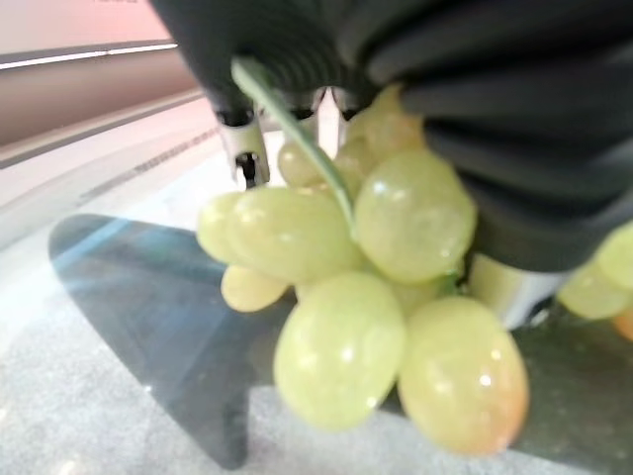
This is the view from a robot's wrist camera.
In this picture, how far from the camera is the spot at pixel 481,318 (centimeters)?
8.1 centimeters
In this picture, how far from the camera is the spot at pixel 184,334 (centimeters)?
14.6 centimeters
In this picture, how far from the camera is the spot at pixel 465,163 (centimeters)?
6.2 centimeters
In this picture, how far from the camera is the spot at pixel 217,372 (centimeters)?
12.7 centimeters
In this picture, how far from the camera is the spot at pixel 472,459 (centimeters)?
8.8 centimeters
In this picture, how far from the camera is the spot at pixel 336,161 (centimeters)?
10.8 centimeters
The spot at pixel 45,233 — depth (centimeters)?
23.0 centimeters
